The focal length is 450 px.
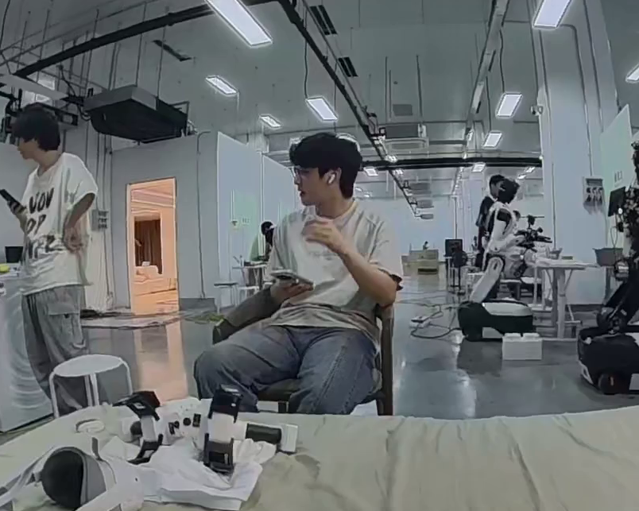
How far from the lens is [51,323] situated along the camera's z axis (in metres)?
1.868

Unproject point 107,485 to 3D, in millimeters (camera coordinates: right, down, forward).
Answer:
(-315, 318, 550)

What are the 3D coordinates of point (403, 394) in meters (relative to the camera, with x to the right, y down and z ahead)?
(0.522, 0.876, 2.710)

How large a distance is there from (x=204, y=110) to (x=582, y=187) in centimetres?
629.4

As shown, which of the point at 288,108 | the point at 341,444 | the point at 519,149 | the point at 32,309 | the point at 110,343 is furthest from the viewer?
the point at 288,108

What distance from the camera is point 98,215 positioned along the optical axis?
7.396 m

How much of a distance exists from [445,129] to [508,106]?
1354 mm

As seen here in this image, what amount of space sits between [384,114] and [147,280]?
5203 millimetres

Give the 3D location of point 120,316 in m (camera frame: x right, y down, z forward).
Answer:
(-3.230, 0.916, 6.832)

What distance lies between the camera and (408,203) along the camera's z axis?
740.5 centimetres

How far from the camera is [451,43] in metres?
6.738

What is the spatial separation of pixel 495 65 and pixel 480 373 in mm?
5665

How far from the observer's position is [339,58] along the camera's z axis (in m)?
7.570

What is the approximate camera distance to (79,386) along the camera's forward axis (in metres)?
1.694

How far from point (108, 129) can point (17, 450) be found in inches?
284.24

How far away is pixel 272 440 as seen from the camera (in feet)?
2.740

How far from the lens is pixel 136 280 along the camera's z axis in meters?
7.443

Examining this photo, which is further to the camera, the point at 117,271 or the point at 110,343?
the point at 117,271

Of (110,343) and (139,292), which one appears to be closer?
(110,343)

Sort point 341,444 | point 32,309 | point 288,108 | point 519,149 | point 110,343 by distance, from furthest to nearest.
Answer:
point 288,108
point 519,149
point 110,343
point 32,309
point 341,444

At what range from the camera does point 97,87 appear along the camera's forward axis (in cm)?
690.8

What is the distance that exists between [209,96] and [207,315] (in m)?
4.040
